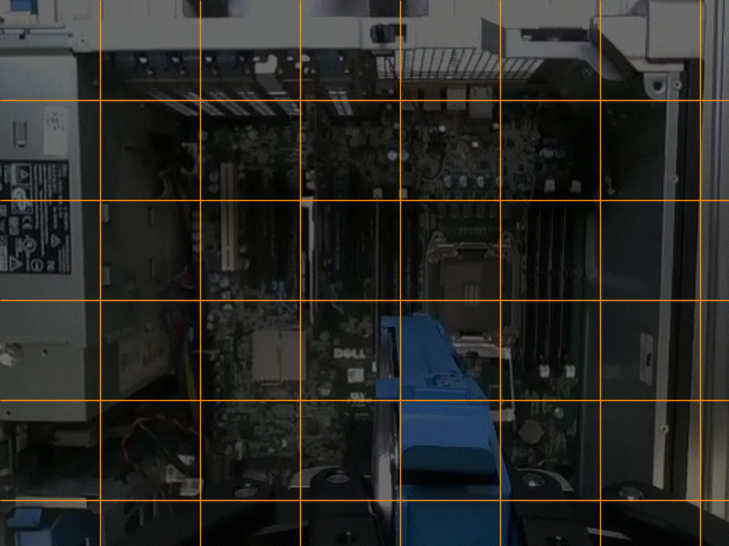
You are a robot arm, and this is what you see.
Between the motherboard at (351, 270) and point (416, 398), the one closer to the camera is point (416, 398).
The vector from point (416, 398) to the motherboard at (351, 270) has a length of 34 cm.
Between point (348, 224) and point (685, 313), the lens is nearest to point (685, 313).
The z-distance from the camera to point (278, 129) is 45 cm.
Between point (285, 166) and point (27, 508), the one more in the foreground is point (27, 508).
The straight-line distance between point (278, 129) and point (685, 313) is 32 cm.
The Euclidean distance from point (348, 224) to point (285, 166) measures 7 cm.
